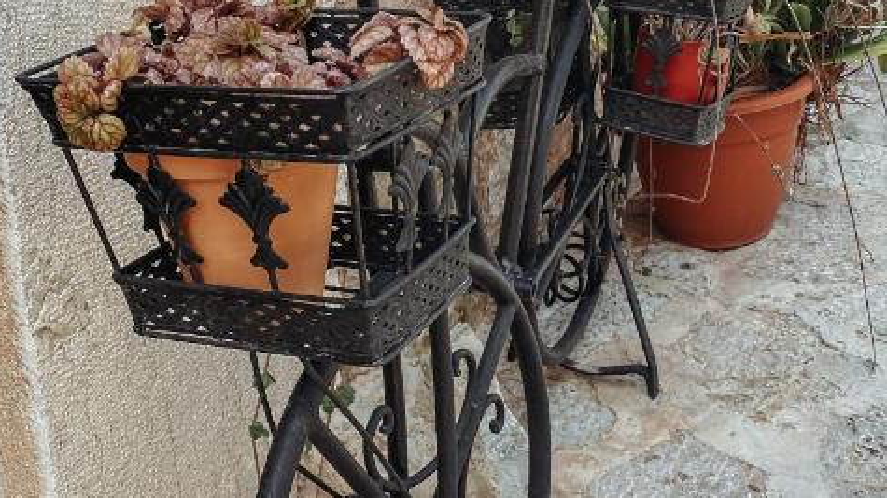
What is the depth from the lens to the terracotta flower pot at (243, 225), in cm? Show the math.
Opposite edges: (122, 160), (338, 174)
Physical size across the view ≈ 18.9 cm
Apparent size = √((338 - 122)² + (174 - 160)²) = 216 px
Focal length ≈ 1250 px
Depth = focal length · physical size / apparent size = 1250 · 18.9 / 216 = 109.4 cm
